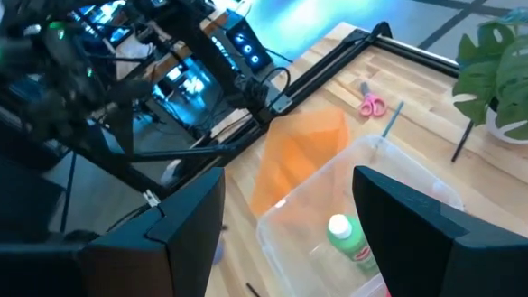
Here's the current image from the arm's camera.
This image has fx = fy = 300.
need to line up on the green paint bottle at pixel (346, 235), how much each way
About 9.4 cm right and 21.0 cm down.

need to line up on the leafy plant at pixel (508, 66), how much each way
About 28.3 cm right and 0.7 cm up.

After a 52 cm push forward along its pointing axis, is the end effector still shy of the leafy plant at pixel (508, 66)? Write 1 for yes and 0 for no.
0

